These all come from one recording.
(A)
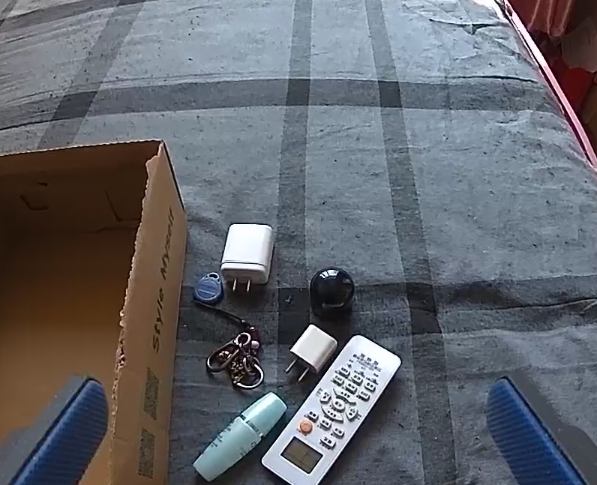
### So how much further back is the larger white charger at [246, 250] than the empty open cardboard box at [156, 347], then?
3.7 inches farther.

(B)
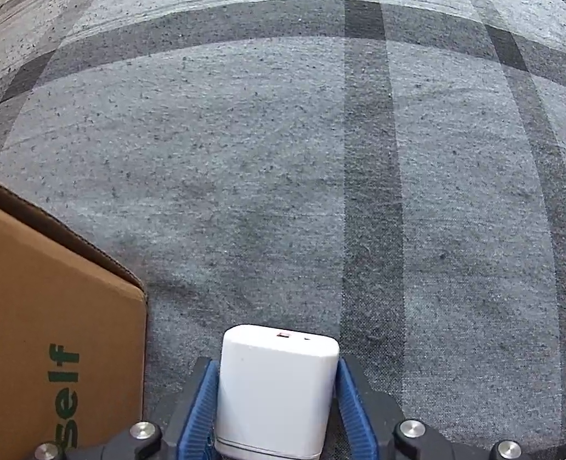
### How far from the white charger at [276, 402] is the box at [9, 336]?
roughly 3.3 inches

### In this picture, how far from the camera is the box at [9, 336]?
The box at [9, 336] sits about 2.5 inches away.

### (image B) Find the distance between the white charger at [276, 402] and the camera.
Roughly 3.9 inches from the viewpoint.

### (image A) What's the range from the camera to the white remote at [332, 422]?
About 13.2 inches from the camera.

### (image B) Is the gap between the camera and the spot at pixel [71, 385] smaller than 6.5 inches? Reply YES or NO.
YES

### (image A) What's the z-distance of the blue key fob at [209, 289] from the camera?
It's 16.3 inches away.

